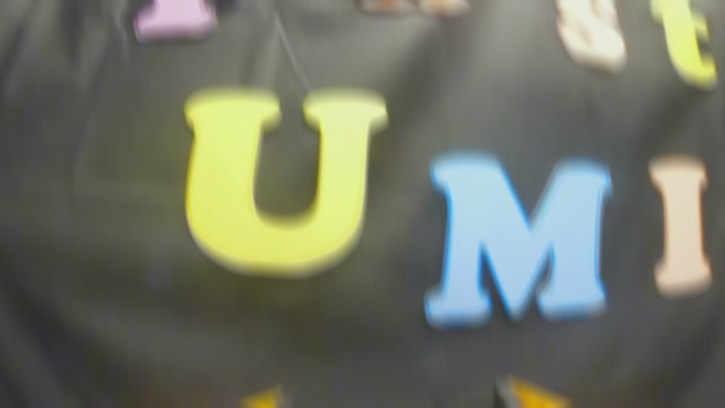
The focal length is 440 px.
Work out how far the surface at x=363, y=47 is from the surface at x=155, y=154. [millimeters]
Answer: 428mm.
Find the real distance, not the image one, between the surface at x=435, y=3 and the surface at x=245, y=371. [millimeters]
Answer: 851mm.
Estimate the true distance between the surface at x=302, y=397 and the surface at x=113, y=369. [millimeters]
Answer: 364mm.
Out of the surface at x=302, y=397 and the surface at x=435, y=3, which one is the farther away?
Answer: The surface at x=435, y=3.
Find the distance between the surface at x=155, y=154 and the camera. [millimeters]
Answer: 676mm.
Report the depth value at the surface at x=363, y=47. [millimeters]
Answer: 733mm.
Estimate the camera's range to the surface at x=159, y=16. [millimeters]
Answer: 728mm.
